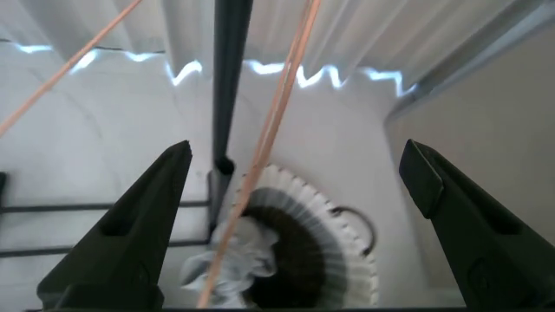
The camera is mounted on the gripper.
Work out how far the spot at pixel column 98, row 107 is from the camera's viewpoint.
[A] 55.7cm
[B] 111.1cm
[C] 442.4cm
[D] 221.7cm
B
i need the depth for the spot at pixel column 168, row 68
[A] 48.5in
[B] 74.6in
A
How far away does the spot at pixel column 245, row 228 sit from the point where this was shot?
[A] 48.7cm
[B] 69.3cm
B
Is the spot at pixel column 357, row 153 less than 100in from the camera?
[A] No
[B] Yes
B
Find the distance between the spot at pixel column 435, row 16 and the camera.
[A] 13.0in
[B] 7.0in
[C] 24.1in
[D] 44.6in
D
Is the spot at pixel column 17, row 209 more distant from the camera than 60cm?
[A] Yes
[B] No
A
